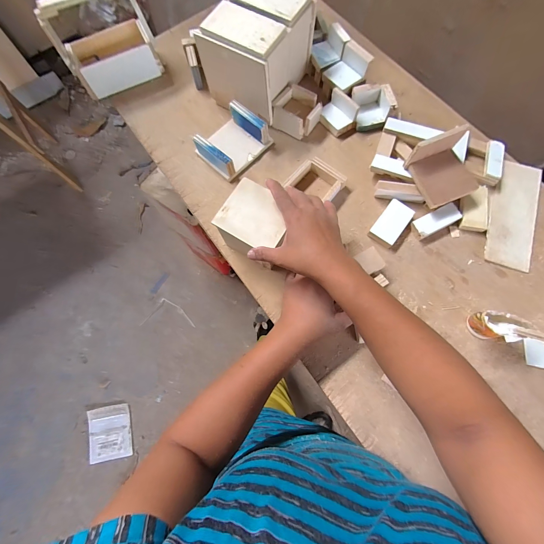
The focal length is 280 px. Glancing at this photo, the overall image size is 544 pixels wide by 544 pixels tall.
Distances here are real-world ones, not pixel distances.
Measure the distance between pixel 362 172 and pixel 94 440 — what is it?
4.412ft

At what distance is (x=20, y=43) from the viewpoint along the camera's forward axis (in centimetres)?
145.0

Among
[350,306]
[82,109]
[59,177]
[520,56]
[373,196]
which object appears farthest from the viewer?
[82,109]

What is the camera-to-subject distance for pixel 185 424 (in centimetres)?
34.5

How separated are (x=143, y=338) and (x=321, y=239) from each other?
3.645 ft

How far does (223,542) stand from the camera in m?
0.19

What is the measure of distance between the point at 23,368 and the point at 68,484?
19.57 inches

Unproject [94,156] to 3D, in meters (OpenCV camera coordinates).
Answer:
(-0.945, -0.616, 1.486)

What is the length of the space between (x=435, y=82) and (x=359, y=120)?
1.099ft

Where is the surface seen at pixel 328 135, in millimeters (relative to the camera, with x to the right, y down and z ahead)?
(109, -264, 540)

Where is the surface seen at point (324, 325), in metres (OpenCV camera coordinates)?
(0.072, 0.073, 0.380)

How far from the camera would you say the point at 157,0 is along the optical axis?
4.855ft

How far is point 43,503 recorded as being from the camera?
1072 millimetres

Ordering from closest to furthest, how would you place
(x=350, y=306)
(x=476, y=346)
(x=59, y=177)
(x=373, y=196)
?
1. (x=350, y=306)
2. (x=476, y=346)
3. (x=373, y=196)
4. (x=59, y=177)

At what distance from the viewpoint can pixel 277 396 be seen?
702 millimetres

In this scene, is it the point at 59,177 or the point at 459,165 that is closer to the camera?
the point at 459,165

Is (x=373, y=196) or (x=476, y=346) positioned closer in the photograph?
(x=476, y=346)

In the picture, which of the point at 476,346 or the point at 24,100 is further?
the point at 24,100

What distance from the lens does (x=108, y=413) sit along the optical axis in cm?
112.9

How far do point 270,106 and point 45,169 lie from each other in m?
1.52

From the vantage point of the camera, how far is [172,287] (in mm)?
1272

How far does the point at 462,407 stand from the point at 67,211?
5.615 ft

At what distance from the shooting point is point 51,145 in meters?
1.47
